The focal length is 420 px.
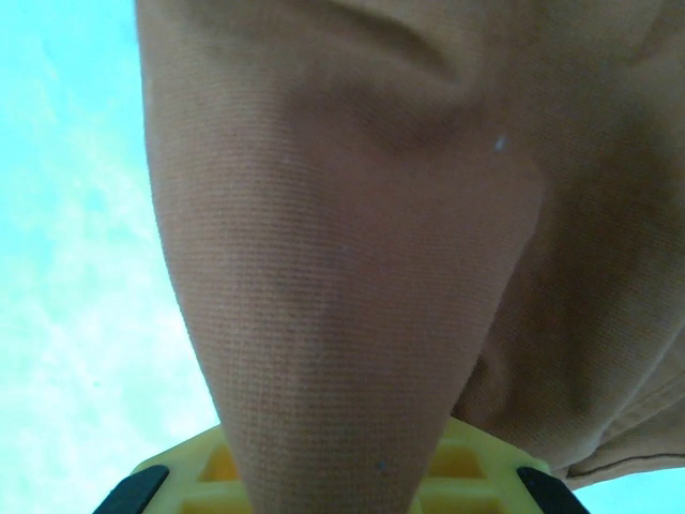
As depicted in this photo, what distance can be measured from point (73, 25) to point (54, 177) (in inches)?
3.43

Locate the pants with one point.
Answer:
(343, 269)

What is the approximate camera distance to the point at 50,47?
0.243m

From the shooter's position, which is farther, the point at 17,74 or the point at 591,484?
the point at 17,74

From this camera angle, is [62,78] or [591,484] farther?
[62,78]

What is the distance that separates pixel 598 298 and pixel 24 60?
12.96 inches

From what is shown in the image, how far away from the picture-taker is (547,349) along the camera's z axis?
149 millimetres

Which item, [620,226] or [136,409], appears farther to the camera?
[136,409]

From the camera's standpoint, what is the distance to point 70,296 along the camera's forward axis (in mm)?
257

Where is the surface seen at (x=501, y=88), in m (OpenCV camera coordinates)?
(0.059, -0.064, 0.154)

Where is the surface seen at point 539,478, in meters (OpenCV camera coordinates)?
(0.031, 0.035, 0.067)

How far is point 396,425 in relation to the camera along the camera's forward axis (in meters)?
0.066

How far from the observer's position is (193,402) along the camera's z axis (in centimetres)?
23.1

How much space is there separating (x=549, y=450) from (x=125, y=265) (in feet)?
0.740

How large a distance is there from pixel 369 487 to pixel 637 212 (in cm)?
14.2

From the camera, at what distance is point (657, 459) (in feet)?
0.512

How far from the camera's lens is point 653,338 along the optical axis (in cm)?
14.0

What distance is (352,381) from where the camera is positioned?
0.065 metres
